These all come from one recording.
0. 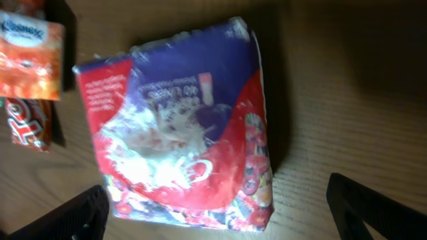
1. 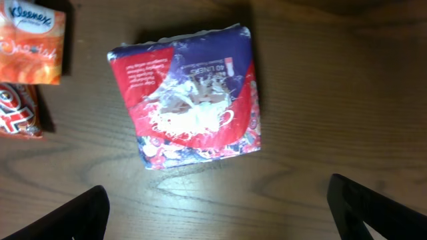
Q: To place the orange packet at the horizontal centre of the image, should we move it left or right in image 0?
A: right
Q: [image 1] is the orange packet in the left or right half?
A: left
